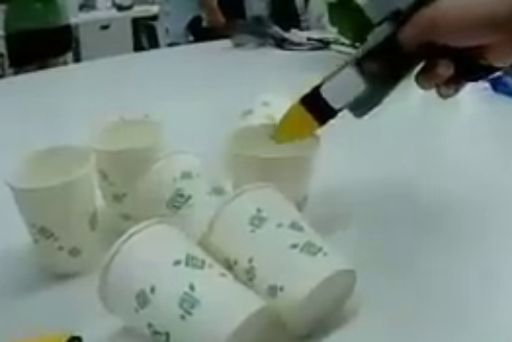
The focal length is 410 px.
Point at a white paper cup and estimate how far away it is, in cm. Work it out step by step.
Pixel: (258, 237)
Opposite edges: (226, 203), (336, 314)
Span in the image = sqrt((336 - 226)^2 + (314 - 203)^2) = 156 px
Physical span: about 9.8 cm
Distance = focal length * physical span / span in the image = 410 * 9.8 / 156 = 25.8 cm
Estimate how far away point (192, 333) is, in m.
0.185
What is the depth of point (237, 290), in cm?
20.5
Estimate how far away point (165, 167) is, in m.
0.306
